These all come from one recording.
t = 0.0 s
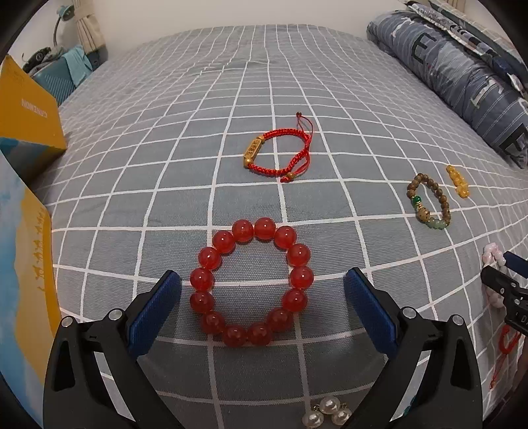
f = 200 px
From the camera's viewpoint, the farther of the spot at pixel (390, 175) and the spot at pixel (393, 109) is the spot at pixel (393, 109).
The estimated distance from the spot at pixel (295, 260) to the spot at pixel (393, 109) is 13.5 inches.
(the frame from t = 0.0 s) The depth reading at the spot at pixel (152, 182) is 6.2 inches.
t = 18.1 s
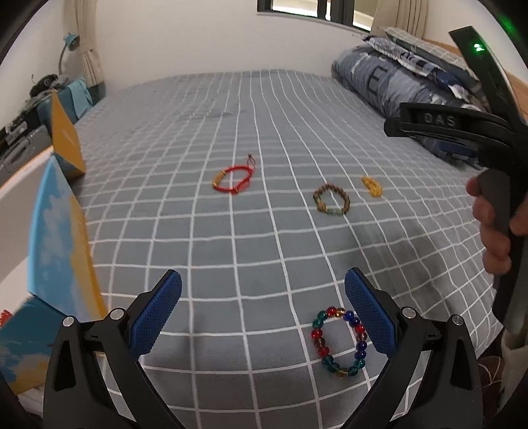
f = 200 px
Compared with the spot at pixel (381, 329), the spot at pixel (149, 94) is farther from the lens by 26.7 inches.
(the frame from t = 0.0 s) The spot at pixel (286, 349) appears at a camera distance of 3.7 inches.
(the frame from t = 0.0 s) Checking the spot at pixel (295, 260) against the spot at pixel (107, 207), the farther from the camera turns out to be the spot at pixel (107, 207).
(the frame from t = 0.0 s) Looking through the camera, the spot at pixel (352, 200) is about 5.7 inches away.
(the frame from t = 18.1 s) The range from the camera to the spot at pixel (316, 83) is 34.5 inches.
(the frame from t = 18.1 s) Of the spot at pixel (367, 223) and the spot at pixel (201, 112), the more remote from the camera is the spot at pixel (201, 112).
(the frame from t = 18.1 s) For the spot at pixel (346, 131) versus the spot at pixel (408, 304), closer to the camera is the spot at pixel (408, 304).
